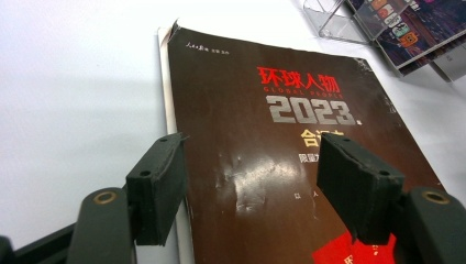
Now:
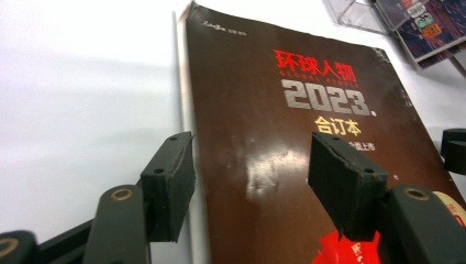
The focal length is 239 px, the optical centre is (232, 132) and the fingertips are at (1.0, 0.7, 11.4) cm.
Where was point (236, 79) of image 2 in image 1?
[221, 98]
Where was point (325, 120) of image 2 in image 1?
[311, 133]
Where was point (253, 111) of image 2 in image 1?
[239, 129]
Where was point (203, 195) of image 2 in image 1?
[189, 217]
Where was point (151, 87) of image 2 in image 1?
[133, 106]
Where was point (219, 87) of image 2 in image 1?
[203, 106]
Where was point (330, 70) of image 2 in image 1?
[313, 83]
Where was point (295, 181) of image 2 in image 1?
[284, 196]
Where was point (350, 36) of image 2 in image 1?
[331, 48]
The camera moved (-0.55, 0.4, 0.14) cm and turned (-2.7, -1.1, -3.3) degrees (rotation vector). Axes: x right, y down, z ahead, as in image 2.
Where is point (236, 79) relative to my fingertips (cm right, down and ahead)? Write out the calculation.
In image 1: (221, 98)
Lens distortion: small
Without the rotation = (221, 98) rotated by (2.7, 1.1, 3.3) degrees = (228, 86)
Parallax in x = 228 - 236 = -8 px, too small to triangulate
Depth ≈ 14.8 cm
Right of the camera = (x - centre x) · depth / focal length = (236 - 232) · 14.8 / 239 = 0.2 cm
Down from the camera = (y - centre y) · depth / focal length = (79 - 132) · 14.8 / 239 = -3.3 cm
Offset = (right, down, depth) - fingertips = (0.2, -3.3, 14.8) - (1.0, 0.7, 11.4) = (-0.8, -4.0, 3.4) cm
Between the fingers? no
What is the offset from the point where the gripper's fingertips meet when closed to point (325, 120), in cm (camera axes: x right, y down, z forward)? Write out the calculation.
In image 1: (311, 133)
Lens distortion: small
Without the rotation = (311, 133) rotated by (2.7, 1.1, 3.3) degrees = (316, 126)
Parallax in x = 316 - 325 = -9 px, too small to triangulate
Depth ≈ 16.3 cm
Right of the camera = (x - centre x) · depth / focal length = (325 - 232) · 16.3 / 239 = 6.3 cm
Down from the camera = (y - centre y) · depth / focal length = (120 - 132) · 16.3 / 239 = -0.8 cm
Offset = (right, down, depth) - fingertips = (6.3, -0.8, 16.3) - (1.0, 0.7, 11.4) = (5.3, -1.5, 4.9) cm
Between the fingers? no
